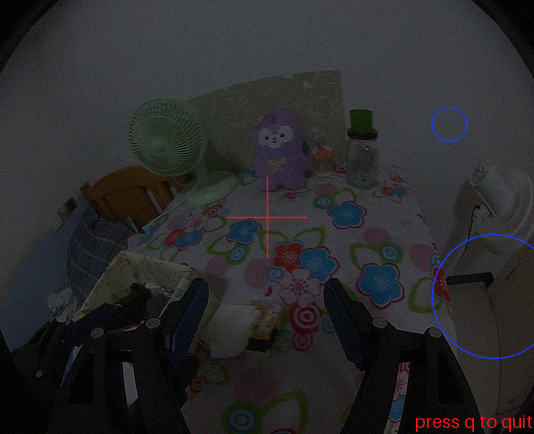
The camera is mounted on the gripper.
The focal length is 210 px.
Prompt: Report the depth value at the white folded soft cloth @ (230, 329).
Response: Approximately 227 mm

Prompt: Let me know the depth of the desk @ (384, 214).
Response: Approximately 379 mm

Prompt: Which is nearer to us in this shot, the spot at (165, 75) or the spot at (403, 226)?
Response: The spot at (403, 226)

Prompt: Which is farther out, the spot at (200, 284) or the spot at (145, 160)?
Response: The spot at (145, 160)

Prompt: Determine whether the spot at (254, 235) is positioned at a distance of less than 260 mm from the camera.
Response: No

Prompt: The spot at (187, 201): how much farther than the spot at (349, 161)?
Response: Approximately 169 mm

